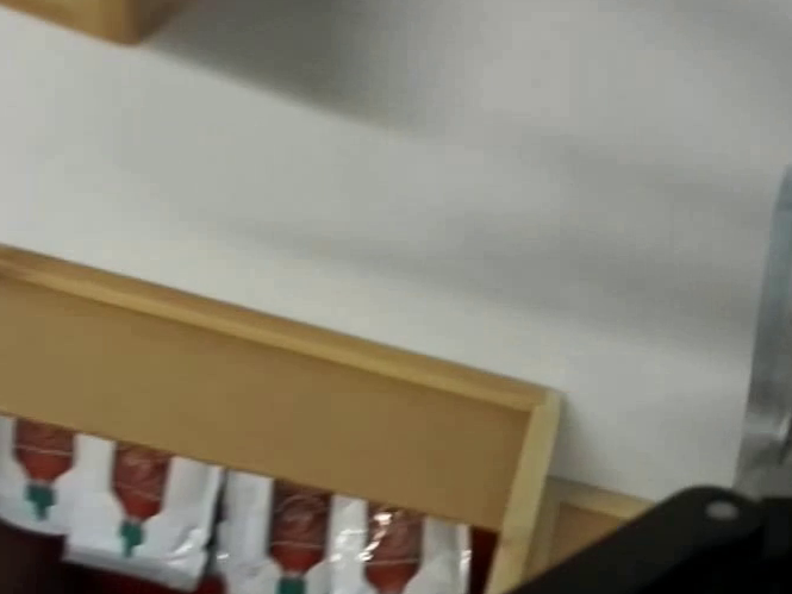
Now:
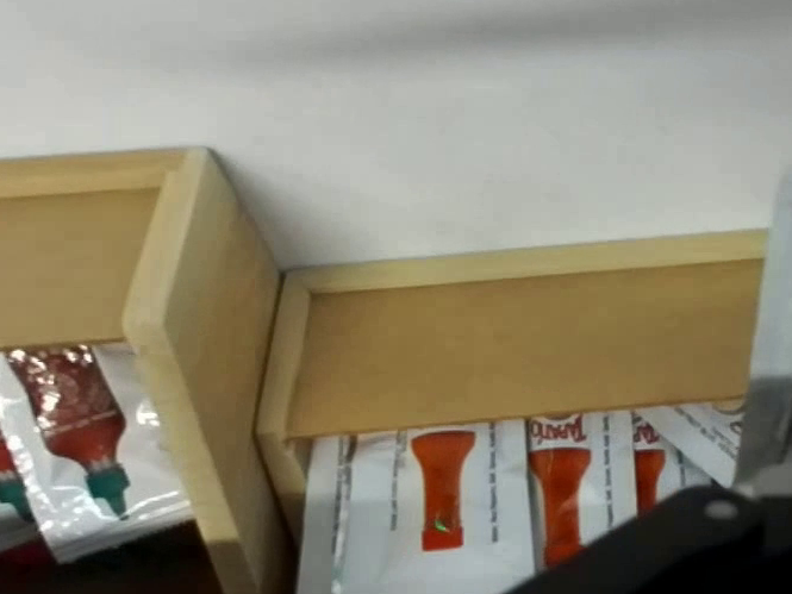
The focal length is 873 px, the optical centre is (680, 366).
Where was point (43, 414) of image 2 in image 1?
[369, 547]
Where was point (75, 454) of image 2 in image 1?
[377, 583]
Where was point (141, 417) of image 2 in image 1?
[431, 568]
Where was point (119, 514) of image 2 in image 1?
out of view
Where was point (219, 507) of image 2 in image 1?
out of view
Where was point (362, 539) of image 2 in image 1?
out of view
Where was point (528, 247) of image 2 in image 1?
hidden
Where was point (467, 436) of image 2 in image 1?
out of view
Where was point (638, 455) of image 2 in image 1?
out of view
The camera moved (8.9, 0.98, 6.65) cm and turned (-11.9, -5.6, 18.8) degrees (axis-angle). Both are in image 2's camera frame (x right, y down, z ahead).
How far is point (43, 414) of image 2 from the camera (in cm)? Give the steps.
Match in image 1: (369, 547)
Lens distortion: small
Without the rotation = (369, 547) rotated by (11.9, 5.6, -18.8) degrees = (510, 435)
Parallax in x = 510 - 43 = 467 px
Pixels from centre = 510 - 680 = -170 px
Depth = (focal length * move right - pixels from centre * move ahead) / parallax = (873 * 8.9 - (-170) * 6.65) / 467 = (7769.7 - (-1130.5)) / 467 = 8900.2 / 467 = 19.1 cm
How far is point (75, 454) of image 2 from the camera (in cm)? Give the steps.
Match in image 1: (377, 583)
Lens distortion: small
Without the rotation = (377, 583) rotated by (11.9, 5.6, -18.8) degrees = (530, 464)
Parallax in x = 530 - 75 = 455 px
Pixels from centre = 530 - 680 = -150 px
Depth = (focal length * move right - pixels from centre * move ahead) / parallax = (873 * 8.9 - (-150) * 6.65) / 455 = (7769.7 - (-997.5)) / 455 = 8767.2 / 455 = 19.3 cm
